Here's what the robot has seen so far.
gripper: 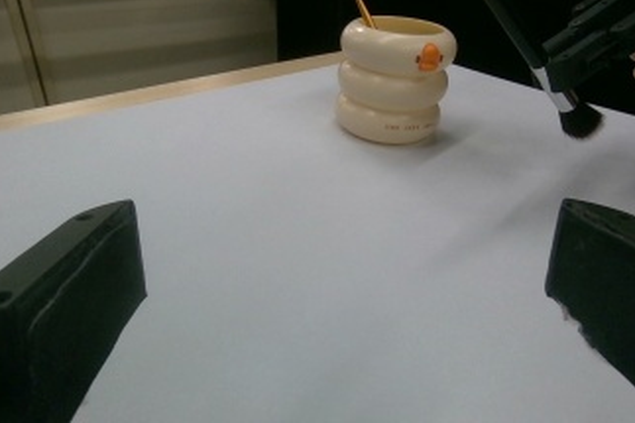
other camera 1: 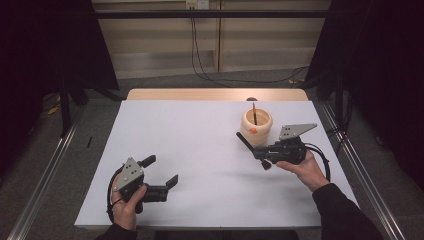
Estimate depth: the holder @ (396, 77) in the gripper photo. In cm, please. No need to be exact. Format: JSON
{"answer_cm": 36}

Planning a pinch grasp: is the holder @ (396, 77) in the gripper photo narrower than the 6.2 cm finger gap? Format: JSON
{"answer": false}

